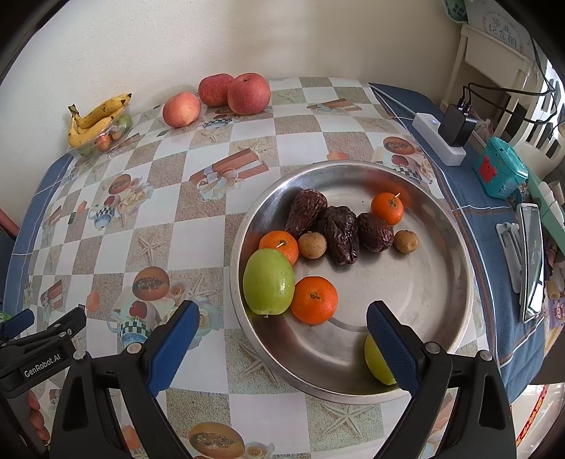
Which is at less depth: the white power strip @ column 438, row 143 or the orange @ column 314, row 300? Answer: The orange.
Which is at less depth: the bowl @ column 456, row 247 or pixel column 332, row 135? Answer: The bowl @ column 456, row 247.
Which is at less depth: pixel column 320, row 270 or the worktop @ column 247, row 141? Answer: Pixel column 320, row 270.
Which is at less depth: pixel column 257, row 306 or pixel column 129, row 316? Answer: Pixel column 257, row 306.
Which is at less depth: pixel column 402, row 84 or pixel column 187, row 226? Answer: Pixel column 187, row 226.
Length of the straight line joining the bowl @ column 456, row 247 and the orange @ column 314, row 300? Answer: 157 millimetres.
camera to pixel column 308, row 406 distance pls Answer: 143 millimetres.
